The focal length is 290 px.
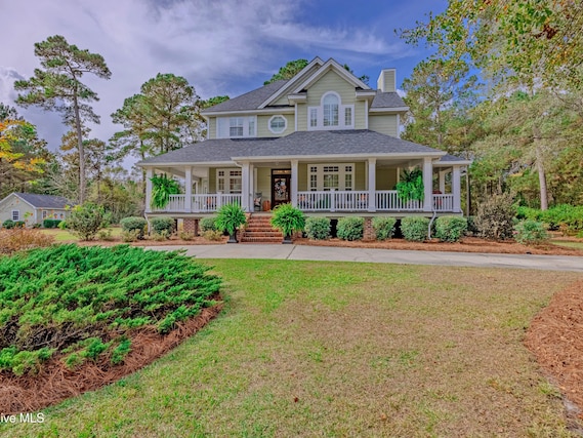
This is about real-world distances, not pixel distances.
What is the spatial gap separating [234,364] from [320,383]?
2.96 ft

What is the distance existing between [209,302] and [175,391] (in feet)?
6.07

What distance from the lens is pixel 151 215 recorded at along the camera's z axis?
14.2 m

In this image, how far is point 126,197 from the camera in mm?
35147

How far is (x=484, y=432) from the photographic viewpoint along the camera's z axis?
2098 millimetres

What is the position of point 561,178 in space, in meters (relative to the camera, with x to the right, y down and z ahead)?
(25.50, -3.78, 28.49)

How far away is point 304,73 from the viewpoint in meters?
17.2

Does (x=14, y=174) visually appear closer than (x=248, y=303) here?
No

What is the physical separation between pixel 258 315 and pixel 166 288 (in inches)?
57.0

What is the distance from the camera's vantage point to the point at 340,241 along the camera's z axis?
1211cm

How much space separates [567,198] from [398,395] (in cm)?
3900

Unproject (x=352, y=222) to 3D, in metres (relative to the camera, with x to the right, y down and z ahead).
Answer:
(2.59, 0.13, 12.40)

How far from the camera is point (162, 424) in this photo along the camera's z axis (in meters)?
2.10

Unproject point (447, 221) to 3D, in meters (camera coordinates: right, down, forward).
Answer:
(6.28, 0.08, 12.00)

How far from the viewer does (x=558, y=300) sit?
4693 millimetres

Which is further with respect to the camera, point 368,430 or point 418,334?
point 418,334

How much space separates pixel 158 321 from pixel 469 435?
11.0ft

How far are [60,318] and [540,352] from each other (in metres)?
4.94

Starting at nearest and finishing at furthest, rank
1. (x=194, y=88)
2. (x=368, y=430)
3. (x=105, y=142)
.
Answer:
1. (x=368, y=430)
2. (x=194, y=88)
3. (x=105, y=142)

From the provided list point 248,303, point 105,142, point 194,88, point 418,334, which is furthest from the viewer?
point 105,142

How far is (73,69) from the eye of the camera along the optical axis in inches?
989

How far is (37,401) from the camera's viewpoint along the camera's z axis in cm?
227

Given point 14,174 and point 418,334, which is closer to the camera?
point 418,334
